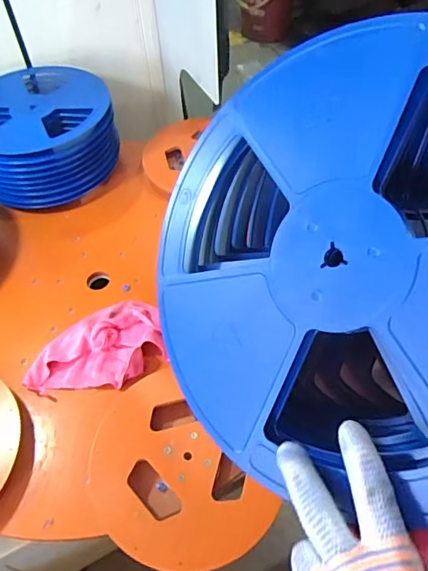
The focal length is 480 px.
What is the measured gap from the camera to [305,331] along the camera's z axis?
13.24 inches

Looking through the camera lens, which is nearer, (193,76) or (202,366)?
(202,366)

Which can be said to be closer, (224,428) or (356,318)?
(356,318)

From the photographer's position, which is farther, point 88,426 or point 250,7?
point 250,7

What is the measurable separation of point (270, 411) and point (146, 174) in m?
0.83

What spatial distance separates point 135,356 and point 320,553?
0.56 m

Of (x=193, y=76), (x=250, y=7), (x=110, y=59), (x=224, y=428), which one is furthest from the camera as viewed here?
(x=250, y=7)

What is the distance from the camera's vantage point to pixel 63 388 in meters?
0.80

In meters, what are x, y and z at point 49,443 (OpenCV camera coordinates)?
(-0.255, 0.243, 0.756)

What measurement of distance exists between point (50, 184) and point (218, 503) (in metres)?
0.70

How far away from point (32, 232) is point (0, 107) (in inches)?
11.29

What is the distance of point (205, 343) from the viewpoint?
1.268 ft

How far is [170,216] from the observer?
0.43 meters

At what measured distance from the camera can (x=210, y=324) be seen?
1.265 ft

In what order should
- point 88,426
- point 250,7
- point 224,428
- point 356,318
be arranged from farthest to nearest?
1. point 250,7
2. point 88,426
3. point 224,428
4. point 356,318

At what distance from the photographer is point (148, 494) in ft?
2.28

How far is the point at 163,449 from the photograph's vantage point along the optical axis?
27.88 inches

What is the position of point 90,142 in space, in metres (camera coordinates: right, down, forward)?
(-0.255, -0.295, 0.973)

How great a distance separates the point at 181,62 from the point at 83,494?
97.9cm

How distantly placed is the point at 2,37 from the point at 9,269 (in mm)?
576

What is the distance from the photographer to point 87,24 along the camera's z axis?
1.17 meters

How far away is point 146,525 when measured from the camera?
0.65m

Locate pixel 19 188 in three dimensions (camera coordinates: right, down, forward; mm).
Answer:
(-407, -203, 990)
